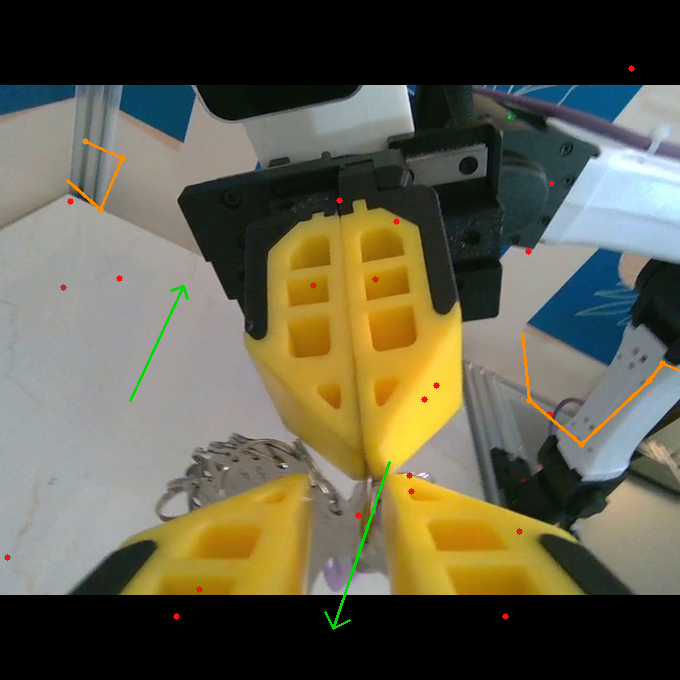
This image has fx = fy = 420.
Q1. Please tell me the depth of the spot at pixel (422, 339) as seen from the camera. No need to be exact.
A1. 90 mm

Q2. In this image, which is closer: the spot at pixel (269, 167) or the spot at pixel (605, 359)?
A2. the spot at pixel (269, 167)

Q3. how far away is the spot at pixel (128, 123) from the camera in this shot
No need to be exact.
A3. 615 mm

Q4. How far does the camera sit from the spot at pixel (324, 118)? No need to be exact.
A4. 123 mm

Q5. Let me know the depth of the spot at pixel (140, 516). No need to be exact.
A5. 357 mm

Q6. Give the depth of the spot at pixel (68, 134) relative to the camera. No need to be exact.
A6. 585 mm

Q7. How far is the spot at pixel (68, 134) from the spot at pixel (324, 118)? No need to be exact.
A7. 639 mm

